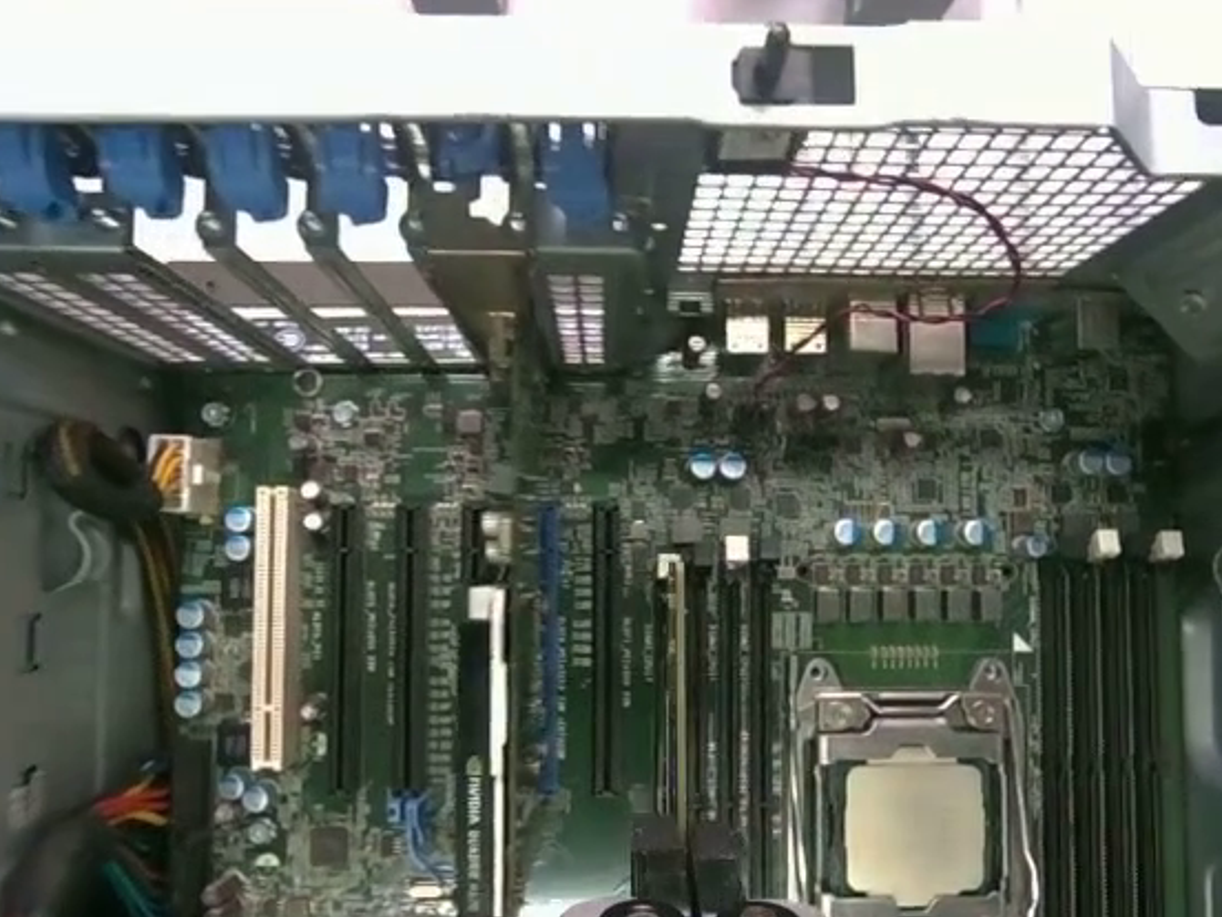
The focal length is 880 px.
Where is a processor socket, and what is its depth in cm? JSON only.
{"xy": [913, 825], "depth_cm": 27.0}
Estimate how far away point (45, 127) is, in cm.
15.0
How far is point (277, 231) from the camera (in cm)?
17.5
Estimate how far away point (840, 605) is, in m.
0.277
